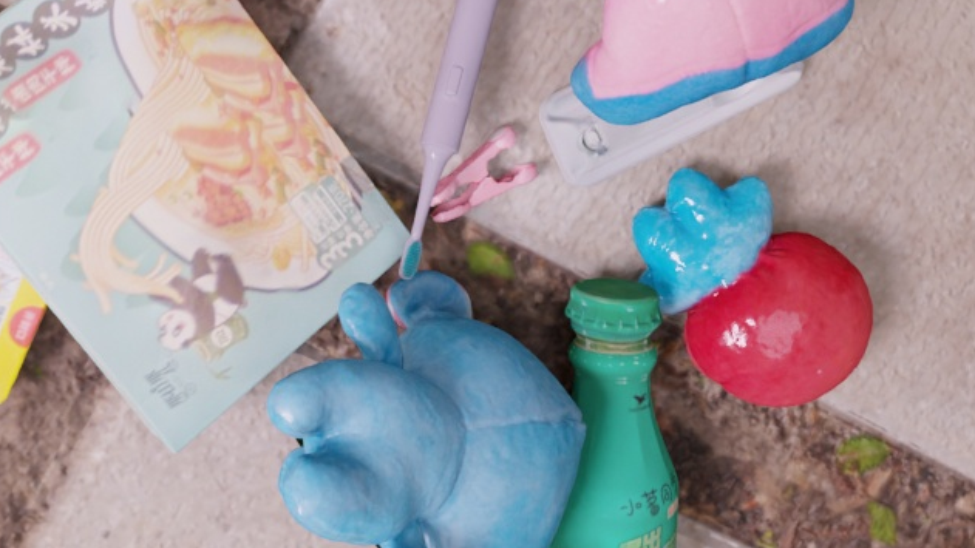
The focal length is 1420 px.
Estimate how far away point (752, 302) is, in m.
0.668
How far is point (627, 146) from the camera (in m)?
0.682
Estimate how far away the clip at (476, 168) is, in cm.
67.7
